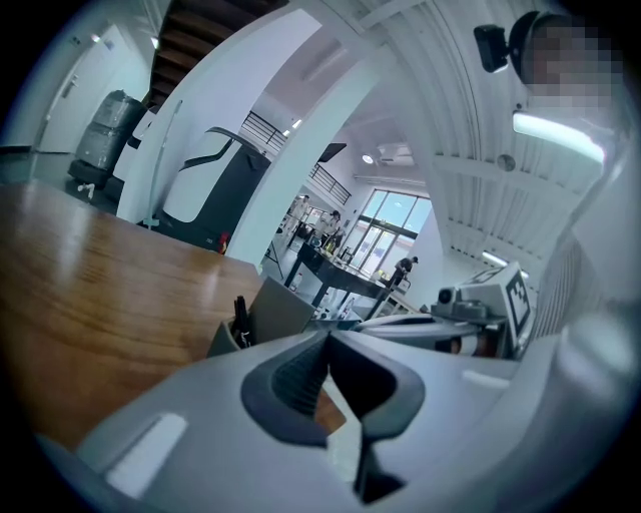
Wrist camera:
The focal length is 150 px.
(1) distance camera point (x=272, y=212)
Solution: It's roughly 34.9 in from the lens.
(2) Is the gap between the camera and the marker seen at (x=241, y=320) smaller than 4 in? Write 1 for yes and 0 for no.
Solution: 0
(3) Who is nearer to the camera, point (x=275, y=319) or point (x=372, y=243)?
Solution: Point (x=275, y=319) sits closer.
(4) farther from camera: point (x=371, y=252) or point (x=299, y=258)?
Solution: Point (x=371, y=252) is deeper.
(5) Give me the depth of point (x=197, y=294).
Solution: Roughly 10.8 in from the viewpoint.
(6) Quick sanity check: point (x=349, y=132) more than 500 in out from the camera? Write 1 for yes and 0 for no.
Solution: 0
